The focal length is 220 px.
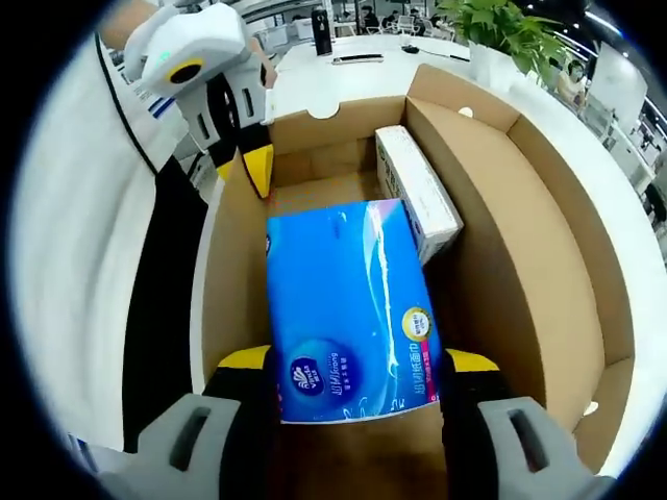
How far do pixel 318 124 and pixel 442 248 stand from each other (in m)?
0.14

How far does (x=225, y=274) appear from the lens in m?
0.11

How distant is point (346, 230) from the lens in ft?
0.42

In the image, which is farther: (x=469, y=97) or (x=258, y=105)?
(x=469, y=97)

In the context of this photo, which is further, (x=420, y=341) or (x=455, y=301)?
(x=455, y=301)

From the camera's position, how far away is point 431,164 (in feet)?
0.47

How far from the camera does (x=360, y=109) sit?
0.527 ft

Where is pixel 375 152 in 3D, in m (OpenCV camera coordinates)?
(0.026, -0.103, 0.205)

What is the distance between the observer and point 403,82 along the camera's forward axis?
0.472 ft

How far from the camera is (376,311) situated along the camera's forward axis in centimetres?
10.7

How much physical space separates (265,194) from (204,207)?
6.10 inches

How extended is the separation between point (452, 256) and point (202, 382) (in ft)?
0.54

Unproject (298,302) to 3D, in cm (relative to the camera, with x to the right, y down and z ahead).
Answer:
(-2.7, 2.5, 11.1)

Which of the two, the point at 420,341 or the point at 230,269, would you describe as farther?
the point at 230,269

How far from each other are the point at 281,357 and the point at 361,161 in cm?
19.4

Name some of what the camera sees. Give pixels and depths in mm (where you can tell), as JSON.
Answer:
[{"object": "white tabletop", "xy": [344, 63]}, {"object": "green potted plant", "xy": [500, 31]}, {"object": "shoe box", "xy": [521, 240], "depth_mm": 92}, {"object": "blue tissue pack", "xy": [349, 306], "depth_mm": 109}]

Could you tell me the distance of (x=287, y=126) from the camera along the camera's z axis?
0.16m

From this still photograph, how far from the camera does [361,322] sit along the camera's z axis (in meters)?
0.10
